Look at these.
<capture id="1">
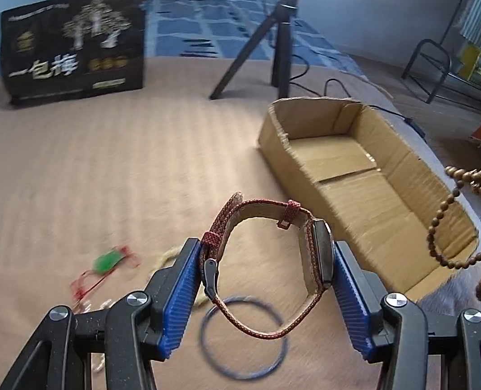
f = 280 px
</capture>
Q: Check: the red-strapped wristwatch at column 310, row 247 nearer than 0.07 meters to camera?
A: no
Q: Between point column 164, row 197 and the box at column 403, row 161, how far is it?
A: around 0.300 meters
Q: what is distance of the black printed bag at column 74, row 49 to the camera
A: around 0.301 meters
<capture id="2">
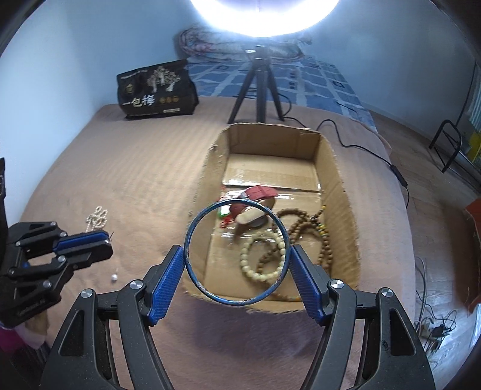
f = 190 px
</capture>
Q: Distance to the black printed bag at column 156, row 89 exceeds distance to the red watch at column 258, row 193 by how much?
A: around 0.187 meters
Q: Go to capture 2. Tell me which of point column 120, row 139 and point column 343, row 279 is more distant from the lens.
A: point column 120, row 139
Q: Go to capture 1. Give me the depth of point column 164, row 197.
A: around 0.277 meters
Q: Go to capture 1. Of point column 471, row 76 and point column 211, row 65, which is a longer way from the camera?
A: point column 471, row 76
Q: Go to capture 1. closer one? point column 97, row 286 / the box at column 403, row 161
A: point column 97, row 286
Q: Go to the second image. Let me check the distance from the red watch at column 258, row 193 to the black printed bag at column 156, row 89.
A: around 0.414 meters
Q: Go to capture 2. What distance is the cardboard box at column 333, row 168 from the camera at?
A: around 0.235 meters
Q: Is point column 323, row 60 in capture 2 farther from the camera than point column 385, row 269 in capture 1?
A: yes
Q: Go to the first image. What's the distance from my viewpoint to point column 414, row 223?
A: around 0.299 meters
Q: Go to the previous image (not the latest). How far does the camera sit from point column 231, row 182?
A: around 0.305 meters
